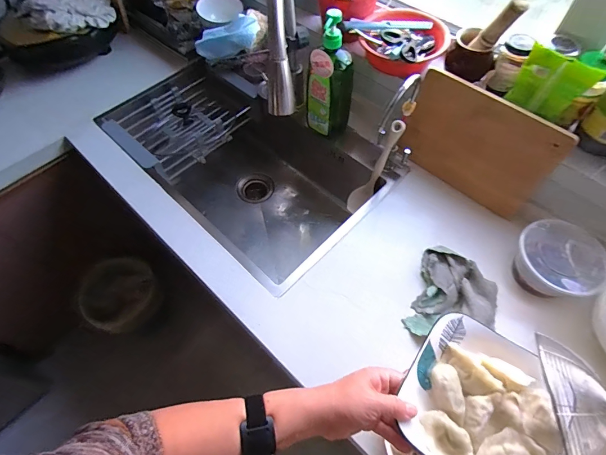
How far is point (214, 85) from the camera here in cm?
103.3

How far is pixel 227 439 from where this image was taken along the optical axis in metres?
0.349

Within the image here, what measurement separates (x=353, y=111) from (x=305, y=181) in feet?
0.962

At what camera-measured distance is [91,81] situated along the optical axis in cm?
105.6

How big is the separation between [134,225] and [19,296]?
0.462 meters

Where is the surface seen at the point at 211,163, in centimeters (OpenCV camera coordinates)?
(-30.7, -21.6, 117.1)

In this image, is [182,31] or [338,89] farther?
[182,31]

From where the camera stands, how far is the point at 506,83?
0.681 m

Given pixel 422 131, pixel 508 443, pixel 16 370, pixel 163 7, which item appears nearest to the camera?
pixel 508 443

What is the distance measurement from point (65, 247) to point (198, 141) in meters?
0.735

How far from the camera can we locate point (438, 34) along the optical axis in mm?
755

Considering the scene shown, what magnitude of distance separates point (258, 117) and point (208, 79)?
0.186 metres

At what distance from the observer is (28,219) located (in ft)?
3.503

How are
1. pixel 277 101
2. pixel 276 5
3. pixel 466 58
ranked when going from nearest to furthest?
pixel 276 5 → pixel 277 101 → pixel 466 58

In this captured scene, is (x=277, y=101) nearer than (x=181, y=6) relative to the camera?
Yes

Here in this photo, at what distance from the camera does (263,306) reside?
65.2cm

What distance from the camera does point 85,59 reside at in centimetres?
98.8

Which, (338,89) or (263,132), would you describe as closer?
(338,89)

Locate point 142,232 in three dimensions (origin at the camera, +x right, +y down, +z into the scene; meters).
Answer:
(-0.717, 0.020, 1.547)

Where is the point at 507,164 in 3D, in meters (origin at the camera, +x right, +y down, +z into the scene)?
(0.407, -0.125, 0.693)

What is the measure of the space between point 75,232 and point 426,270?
120.4cm

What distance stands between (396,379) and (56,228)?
122.4 cm

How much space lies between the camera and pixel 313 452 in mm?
1285
